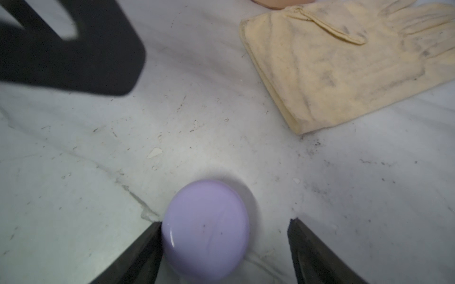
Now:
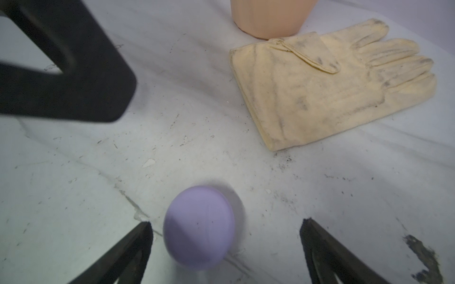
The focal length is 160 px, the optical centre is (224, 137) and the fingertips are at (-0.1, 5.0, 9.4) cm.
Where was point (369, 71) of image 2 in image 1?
[403, 40]
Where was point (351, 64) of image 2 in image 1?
[381, 33]
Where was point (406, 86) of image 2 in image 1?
[446, 56]
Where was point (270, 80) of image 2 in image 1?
[290, 54]
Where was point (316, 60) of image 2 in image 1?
[342, 29]
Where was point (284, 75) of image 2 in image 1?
[305, 48]
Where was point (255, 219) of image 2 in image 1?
[284, 214]
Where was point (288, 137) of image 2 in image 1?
[317, 118]
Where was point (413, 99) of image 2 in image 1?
out of view
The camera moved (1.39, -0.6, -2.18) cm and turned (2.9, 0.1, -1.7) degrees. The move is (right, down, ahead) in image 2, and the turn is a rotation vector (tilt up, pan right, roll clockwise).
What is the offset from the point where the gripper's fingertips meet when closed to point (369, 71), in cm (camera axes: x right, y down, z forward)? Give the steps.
Match in image 1: (403, 40)
Lens distortion: small
Without the rotation = (403, 40) rotated by (-2.9, -0.1, 1.7) degrees = (400, 56)
Disparity in x = 400 - 369 = 31 px
Pixels from centre = 400 - 224 = 176 px
Depth = (focal length × move right - pixels from centre × move ahead) / disparity = (160 × 1.39 - 176 × (-2.18)) / 31 = (222.4 - (-383.68)) / 31 = 606.08 / 31 = 19.6 cm
Right of the camera ≈ 17.8 cm
Down from the camera ≈ -7.5 cm
Offset = (right, down, depth) - fingertips = (17.8, -7.5, 19.6) - (-0.1, 5.0, 9.4) = (17.9, -12.5, 10.2) cm
If I closed now, would that point be between the fingertips? no
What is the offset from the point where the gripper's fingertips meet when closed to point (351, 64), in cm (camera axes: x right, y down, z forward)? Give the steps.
Match in image 1: (381, 33)
Lens distortion: small
Without the rotation = (381, 33) rotated by (-2.9, -0.1, 1.7) degrees = (379, 49)
Disparity in x = 379 - 351 = 28 px
Pixels from centre = 379 - 224 = 155 px
Depth = (focal length × move right - pixels from centre × move ahead) / disparity = (160 × 1.39 - 155 × (-2.18)) / 28 = (222.4 - (-337.9)) / 28 = 560.3 / 28 = 20.0 cm
Right of the camera ≈ 16.0 cm
Down from the camera ≈ -8.6 cm
Offset = (right, down, depth) - fingertips = (16.0, -8.6, 20.0) - (-0.1, 5.0, 9.4) = (16.1, -13.6, 10.6) cm
If I closed now, would that point be between the fingertips? no
